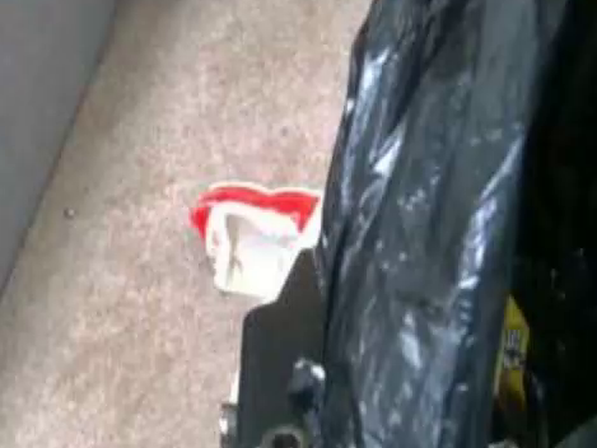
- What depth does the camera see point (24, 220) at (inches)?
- Its depth is about 22.1 inches.
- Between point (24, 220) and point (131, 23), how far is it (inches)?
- ~9.6 inches
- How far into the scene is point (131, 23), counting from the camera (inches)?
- That's 28.6 inches.
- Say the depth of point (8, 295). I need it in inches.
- Its depth is about 21.0 inches.
